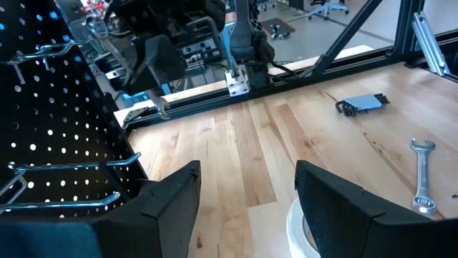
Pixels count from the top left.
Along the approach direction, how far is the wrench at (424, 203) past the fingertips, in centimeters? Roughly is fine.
13 cm
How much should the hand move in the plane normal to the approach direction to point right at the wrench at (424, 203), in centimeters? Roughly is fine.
22 cm right; 12 cm down
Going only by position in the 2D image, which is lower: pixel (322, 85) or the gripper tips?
the gripper tips
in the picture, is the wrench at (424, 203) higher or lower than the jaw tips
lower
